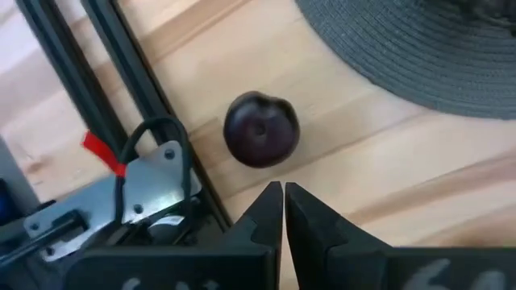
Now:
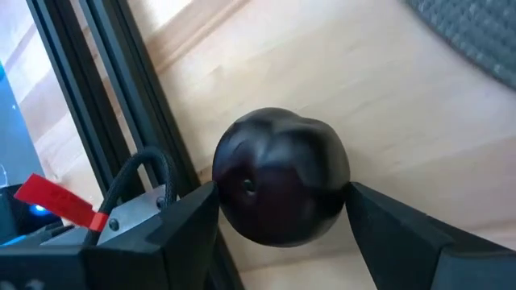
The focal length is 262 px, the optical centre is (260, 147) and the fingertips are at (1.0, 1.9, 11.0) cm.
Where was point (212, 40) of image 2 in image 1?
[196, 42]
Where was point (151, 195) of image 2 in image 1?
[161, 149]
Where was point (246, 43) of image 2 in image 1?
[220, 47]
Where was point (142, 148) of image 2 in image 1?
[149, 116]
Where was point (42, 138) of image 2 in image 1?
[14, 123]
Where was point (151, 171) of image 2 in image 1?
[157, 133]
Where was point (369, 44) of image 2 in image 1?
[295, 50]
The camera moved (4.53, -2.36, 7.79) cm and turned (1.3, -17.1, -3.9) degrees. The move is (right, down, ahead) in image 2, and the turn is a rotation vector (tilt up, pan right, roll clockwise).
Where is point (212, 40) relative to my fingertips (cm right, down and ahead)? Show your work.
Match in image 1: (196, 42)
Lens distortion: small
Corrected for the turn = (196, 42) rotated by (-1.3, 17.1, 3.9) degrees = (282, 50)
Shift in x = 282 - 212 = 70 px
Pixels from centre = 282 - 260 = 22 px
Depth = (focal length · move right - pixels from centre · move ahead) / shift = (262 · 4.53 - 22 · 7.79) / 70 = (1186.86 - 171.38) / 70 = 1015.48 / 70 = 14.5 cm
Right of the camera = (x - centre x) · depth / focal length = (212 - 260) · 14.5 / 262 = -2.7 cm
Down from the camera = (y - centre y) · depth / focal length = (40 - 147) · 14.5 / 262 = -5.9 cm
From the fingertips = (right, down, depth) - fingertips = (-2.7, -5.9, 14.5) - (1.0, 1.9, 11.0) = (-3.7, -7.8, 3.5) cm
Would closing now pinch that exact spot? no
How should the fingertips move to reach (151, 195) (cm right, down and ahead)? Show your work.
Match in image 1: (161, 149)
Lens distortion: small
Corrected for the turn = (161, 149) rotated by (-1.3, 17.1, 3.9) degrees = (243, 151)
Shift in x = 243 - 151 = 92 px
Pixels from centre = 243 - 260 = -17 px
Depth = (focal length · move right - pixels from centre · move ahead) / shift = (262 · 4.53 - (-17) · 7.79) / 92 = (1186.86 - (-132.43)) / 92 = 1319.29 / 92 = 14.3 cm
Right of the camera = (x - centre x) · depth / focal length = (151 - 260) · 14.3 / 262 = -5.9 cm
Down from the camera = (y - centre y) · depth / focal length = (195 - 147) · 14.3 / 262 = 2.6 cm
From the fingertips = (right, down, depth) - fingertips = (-5.9, 2.6, 14.3) - (1.0, 1.9, 11.0) = (-6.9, 0.7, 3.3) cm
Would closing now pinch that exact spot? no
